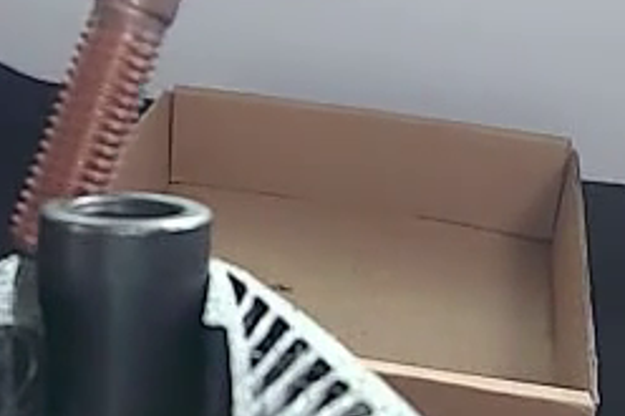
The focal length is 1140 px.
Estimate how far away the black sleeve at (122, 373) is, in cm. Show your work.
Physical span ~ 1.7 cm
Opposite edges: (44, 373), (205, 373)
Apparent span = 205 - 44 = 161 px
Distance = focal length * physical span / apparent span = 1140 * 1.7 / 161 = 12.0 cm
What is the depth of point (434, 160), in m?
0.432
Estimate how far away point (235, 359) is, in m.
0.111
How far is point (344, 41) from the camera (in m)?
0.488
